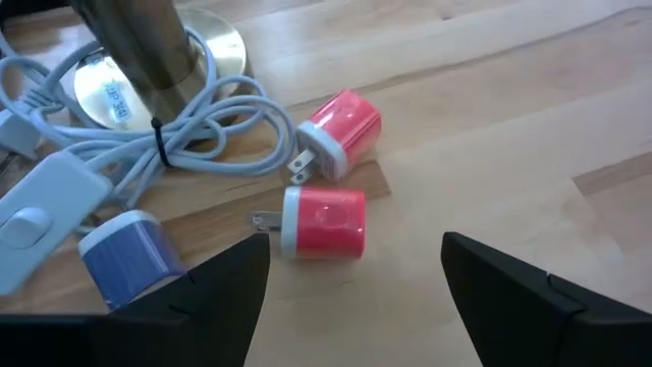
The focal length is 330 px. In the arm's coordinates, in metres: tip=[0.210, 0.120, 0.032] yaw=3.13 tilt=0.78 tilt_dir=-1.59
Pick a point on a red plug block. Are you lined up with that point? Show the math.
Red plug block: pixel (326, 219)
Going straight down, the gripper lands at: (352, 264)
Error right in the image ≈ -0.011 m
Error up in the image ≈ 0.016 m
Image right, in the arm's axes = (cos(yaw), sin(yaw)) = (cos(3.13), sin(3.13)) = (-1.000, 0.012)
Image up, in the arm's axes = (-sin(yaw), cos(yaw)) = (-0.012, -1.000)
Move = error right · image right + error up · image up = -0.011 · (-1.000, 0.012) + 0.016 · (-0.012, -1.000) = (0.011, -0.016) m
New position = tip + move = (0.210, 0.120) + (0.011, -0.016) = (0.221, 0.104) m
Distance to move = √(0.011² + (-0.016)²) = 0.019 m
Lined up (within 0.02 m)? 0.019 < 0.02, so yes
